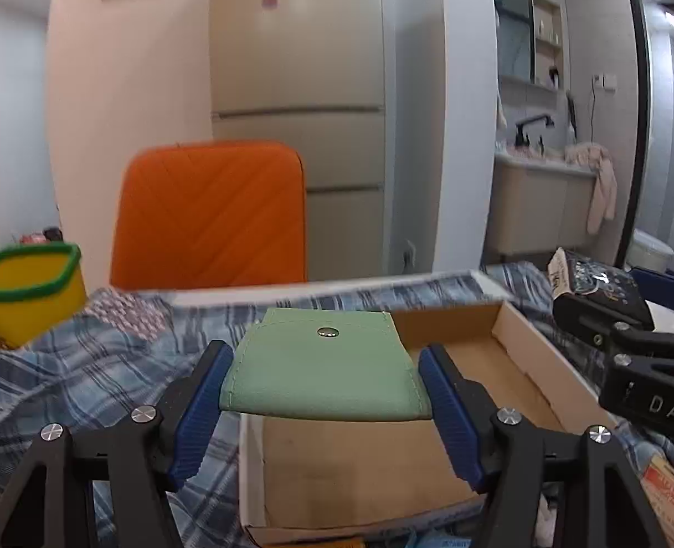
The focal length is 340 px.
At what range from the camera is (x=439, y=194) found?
3.970 feet

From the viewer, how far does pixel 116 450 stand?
0.056m

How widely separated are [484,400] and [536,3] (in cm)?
225.9

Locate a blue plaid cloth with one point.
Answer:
(20, 387)

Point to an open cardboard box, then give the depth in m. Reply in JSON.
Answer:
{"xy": [535, 348], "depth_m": 0.261}

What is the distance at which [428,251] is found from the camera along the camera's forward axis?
4.415ft

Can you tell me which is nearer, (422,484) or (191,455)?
(191,455)

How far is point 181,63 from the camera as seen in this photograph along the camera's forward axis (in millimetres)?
1136

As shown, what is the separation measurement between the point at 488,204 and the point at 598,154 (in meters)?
0.803

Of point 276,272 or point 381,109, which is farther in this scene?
point 381,109

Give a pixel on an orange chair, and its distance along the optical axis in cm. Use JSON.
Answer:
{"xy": [209, 216], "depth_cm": 47.3}

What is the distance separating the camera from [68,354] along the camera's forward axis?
0.762 ft

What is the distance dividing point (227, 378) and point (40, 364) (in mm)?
228

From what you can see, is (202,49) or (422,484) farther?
(202,49)

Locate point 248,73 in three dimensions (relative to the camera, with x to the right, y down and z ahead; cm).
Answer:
(-24.6, -56.6, 81.9)

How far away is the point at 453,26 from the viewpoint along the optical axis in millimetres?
925

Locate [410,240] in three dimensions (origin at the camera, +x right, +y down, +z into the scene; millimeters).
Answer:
(331, -151, 1511)

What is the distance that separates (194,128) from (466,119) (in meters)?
1.109

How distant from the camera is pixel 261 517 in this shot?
0.152 metres

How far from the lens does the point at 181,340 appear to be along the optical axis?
0.311 meters

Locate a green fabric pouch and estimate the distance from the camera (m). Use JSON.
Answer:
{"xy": [324, 370], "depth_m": 0.116}
